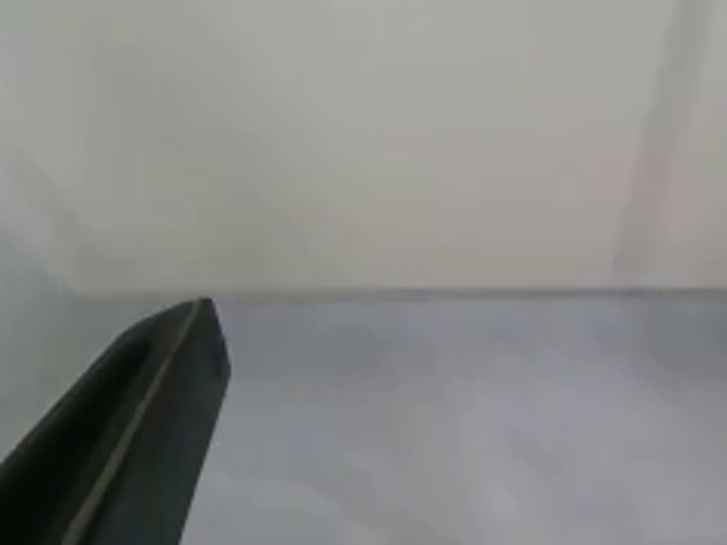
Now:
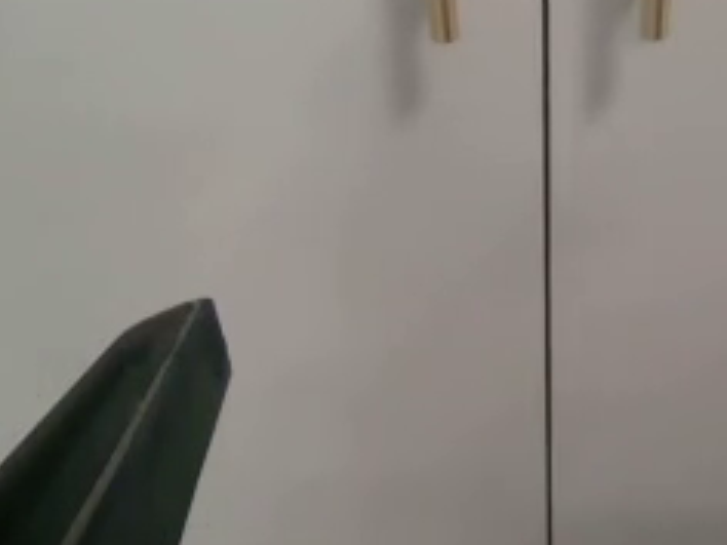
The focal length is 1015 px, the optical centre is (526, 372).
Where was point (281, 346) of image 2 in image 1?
[427, 75]
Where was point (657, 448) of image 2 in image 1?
out of view
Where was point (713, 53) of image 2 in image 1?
out of view
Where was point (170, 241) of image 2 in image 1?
out of view
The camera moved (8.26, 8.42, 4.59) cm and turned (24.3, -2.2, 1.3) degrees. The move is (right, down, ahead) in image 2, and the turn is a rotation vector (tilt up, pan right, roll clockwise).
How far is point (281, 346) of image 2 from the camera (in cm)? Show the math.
In image 1: (427, 75)
Lens distortion: small
With the camera's turn undone = (427, 75) rotated by (-24.3, 2.2, -1.3) degrees = (468, 517)
Parallax in x = 468 - 281 = 187 px
Pixels from centre = 468 - 526 = -58 px
Depth = (focal length * move right - pixels from centre * move ahead) / parallax = (1015 * 8.26 - (-58) * 4.59) / 187 = (8383.9 - (-266.22)) / 187 = 8650.12 / 187 = 46.3 cm
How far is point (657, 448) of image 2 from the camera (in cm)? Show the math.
In image 1: out of view, so can't triangulate
Estimated depth ≈ 51.3 cm
